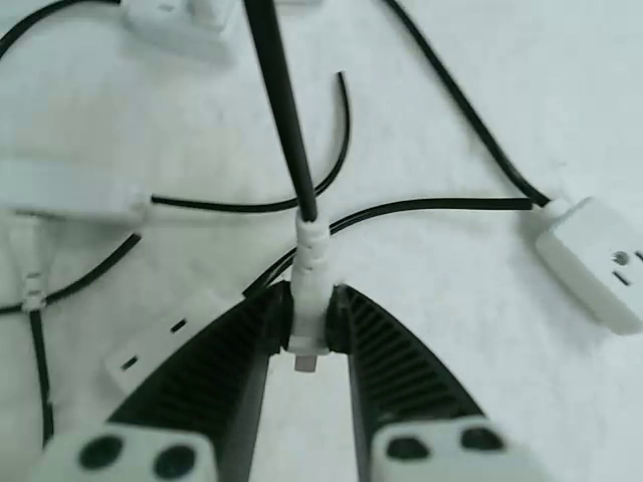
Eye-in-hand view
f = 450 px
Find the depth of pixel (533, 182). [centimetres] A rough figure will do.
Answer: Roughly 20 cm
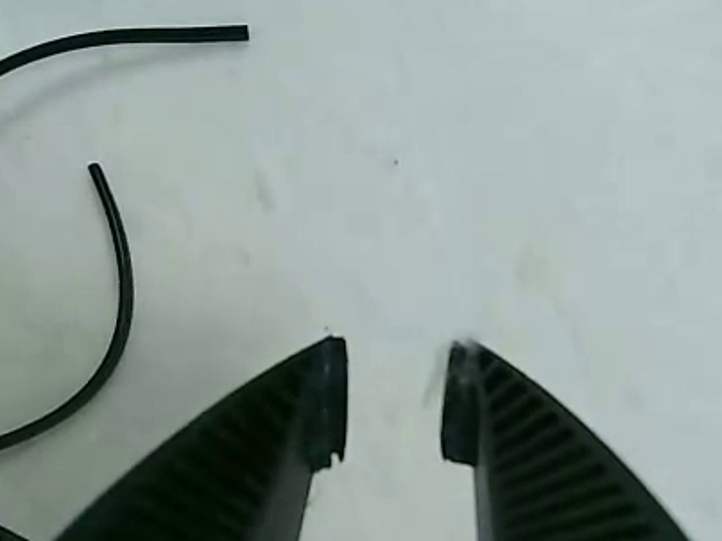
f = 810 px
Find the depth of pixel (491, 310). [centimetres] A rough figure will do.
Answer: Roughly 21 cm
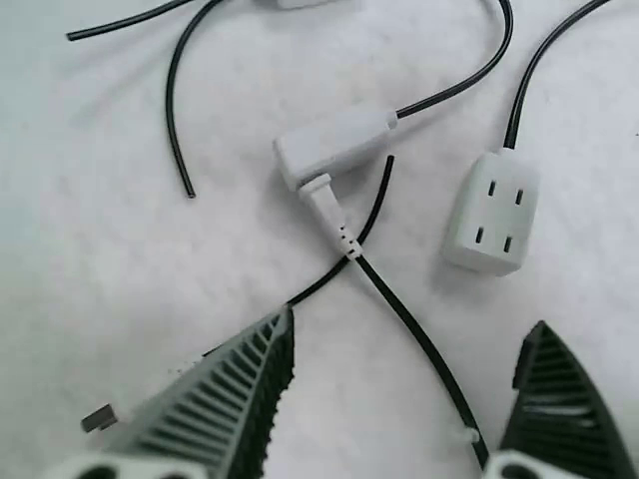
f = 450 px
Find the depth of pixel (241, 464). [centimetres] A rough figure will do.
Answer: Roughly 8 cm
